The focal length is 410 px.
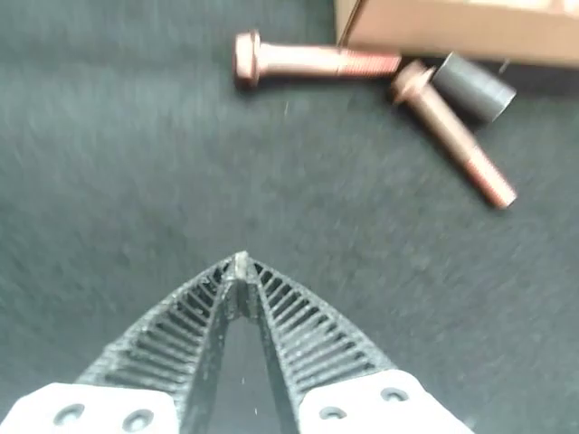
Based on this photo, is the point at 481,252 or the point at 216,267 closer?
the point at 216,267

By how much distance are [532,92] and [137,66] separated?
18.8cm

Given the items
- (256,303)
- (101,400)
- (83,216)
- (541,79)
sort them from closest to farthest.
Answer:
(101,400) → (256,303) → (83,216) → (541,79)

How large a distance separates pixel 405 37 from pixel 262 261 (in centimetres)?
10.7

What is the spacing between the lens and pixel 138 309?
15.3 cm

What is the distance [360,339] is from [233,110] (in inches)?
4.68

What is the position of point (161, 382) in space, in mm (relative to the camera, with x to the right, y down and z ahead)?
(-24, 34, 81)

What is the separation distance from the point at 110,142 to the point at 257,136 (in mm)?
60

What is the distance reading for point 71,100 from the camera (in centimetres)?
16.8

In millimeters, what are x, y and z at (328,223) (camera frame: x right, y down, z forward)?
(20, 5, 174)

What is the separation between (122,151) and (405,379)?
136 mm

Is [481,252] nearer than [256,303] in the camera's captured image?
No

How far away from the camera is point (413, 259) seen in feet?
0.58

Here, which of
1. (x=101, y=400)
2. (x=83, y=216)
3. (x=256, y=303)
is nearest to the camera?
(x=101, y=400)

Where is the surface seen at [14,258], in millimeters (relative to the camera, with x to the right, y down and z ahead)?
(-97, 17, 151)

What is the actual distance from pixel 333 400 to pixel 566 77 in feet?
0.72

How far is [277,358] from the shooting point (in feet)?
0.30

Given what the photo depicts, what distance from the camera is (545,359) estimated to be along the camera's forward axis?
17.6 centimetres

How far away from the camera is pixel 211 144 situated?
0.568 feet

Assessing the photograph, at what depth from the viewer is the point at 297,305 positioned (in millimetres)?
105

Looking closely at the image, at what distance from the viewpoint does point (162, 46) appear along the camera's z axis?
0.18 metres

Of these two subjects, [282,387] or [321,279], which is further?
[321,279]

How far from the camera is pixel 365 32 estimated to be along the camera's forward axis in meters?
0.16
